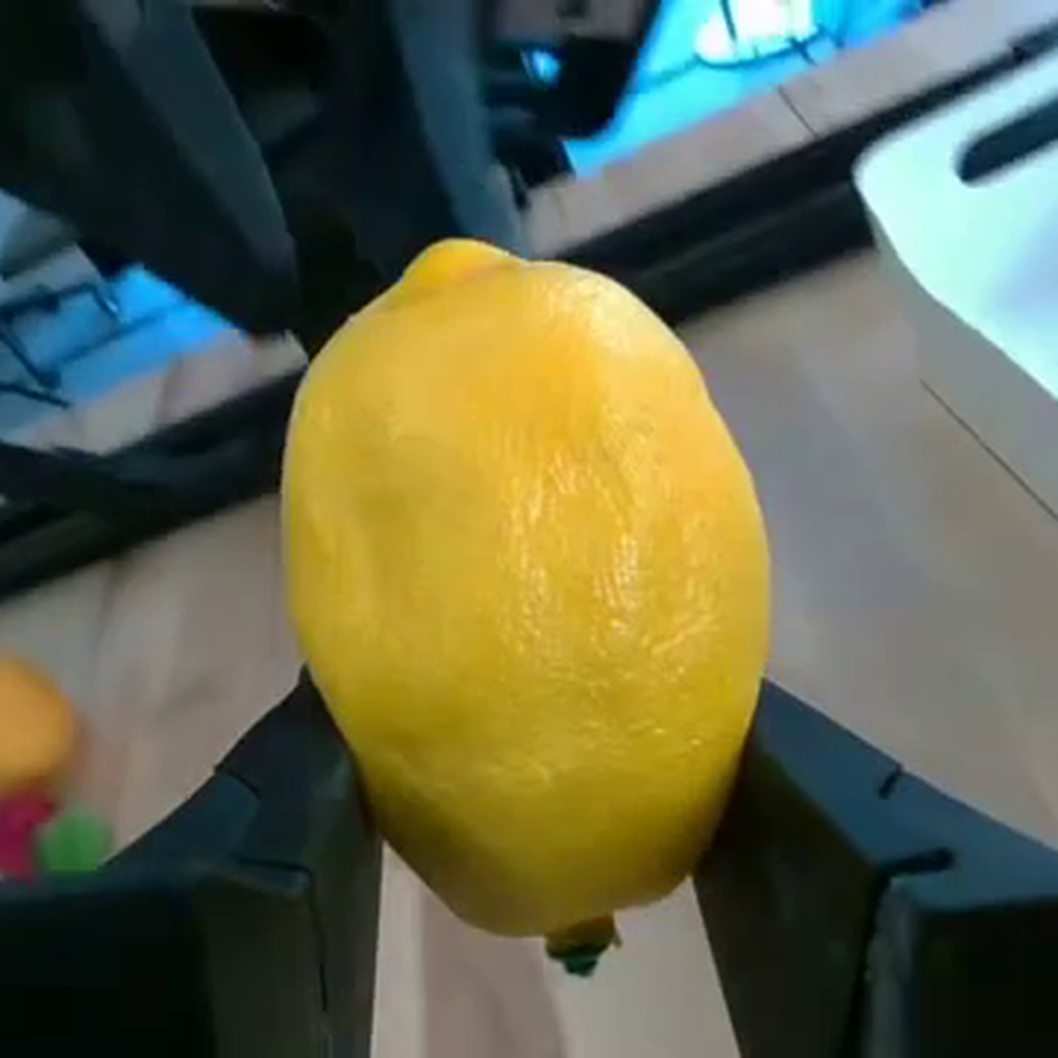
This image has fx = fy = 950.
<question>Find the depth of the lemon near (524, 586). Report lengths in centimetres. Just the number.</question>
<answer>7.5</answer>
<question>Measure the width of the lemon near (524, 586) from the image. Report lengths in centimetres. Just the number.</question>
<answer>4.2</answer>
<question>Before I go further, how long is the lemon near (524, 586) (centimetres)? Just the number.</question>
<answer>6.1</answer>
